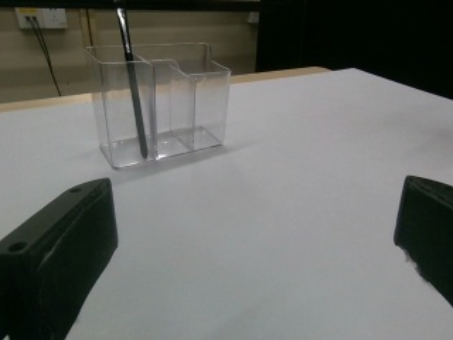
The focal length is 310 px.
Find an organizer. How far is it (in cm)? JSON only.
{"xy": [181, 81], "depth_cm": 28.3}
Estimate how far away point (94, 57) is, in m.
0.253
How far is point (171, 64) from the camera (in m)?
0.268
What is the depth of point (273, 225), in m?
0.249
